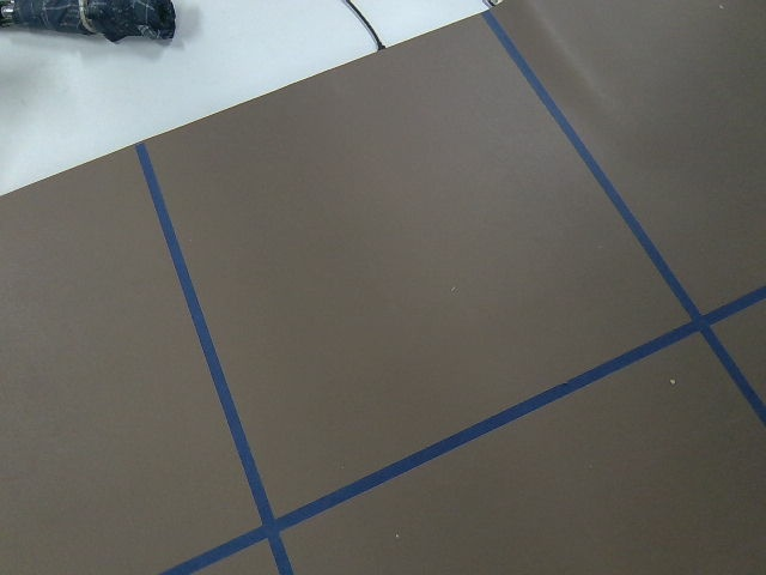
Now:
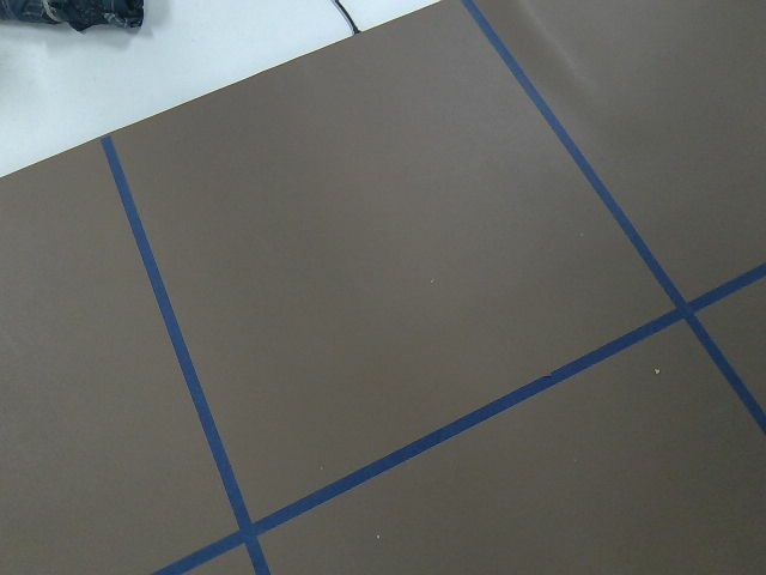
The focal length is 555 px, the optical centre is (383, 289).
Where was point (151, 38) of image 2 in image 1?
[182, 50]
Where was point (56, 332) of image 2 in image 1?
[90, 330]
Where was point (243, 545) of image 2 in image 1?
[266, 540]
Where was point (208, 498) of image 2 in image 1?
[233, 494]
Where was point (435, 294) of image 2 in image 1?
[455, 301]
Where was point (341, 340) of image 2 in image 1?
[364, 344]
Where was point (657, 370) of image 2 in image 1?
[673, 380]
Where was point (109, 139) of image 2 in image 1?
[143, 147]
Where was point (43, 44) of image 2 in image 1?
[78, 54]
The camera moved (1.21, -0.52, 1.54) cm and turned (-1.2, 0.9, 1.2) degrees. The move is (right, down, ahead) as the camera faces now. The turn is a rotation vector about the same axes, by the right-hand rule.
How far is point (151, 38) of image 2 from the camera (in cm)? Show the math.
Match in image 1: (182, 50)
Lens distortion: small
With the camera's turn undone = (182, 50) rotated by (1.2, -0.9, -1.2) degrees = (165, 39)
Parallax in x = 165 - 151 = 14 px
Pixels from centre = 165 - 383 = -218 px
Depth = (focal length * move right - pixels from centre * move ahead) / parallax = (555 * 1.21 - (-218) * 1.54) / 14 = (671.55 - (-335.72)) / 14 = 1007.27 / 14 = 71.9 cm
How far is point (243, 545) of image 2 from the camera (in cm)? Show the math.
Match in image 1: (266, 540)
Lens distortion: small
With the camera's turn undone = (266, 540) rotated by (1.2, -0.9, -1.2) degrees = (263, 529)
Parallax in x = 263 - 243 = 20 px
Pixels from centre = 263 - 383 = -120 px
Depth = (focal length * move right - pixels from centre * move ahead) / parallax = (555 * 1.21 - (-120) * 1.54) / 20 = (671.55 - (-184.8)) / 20 = 856.35 / 20 = 42.8 cm
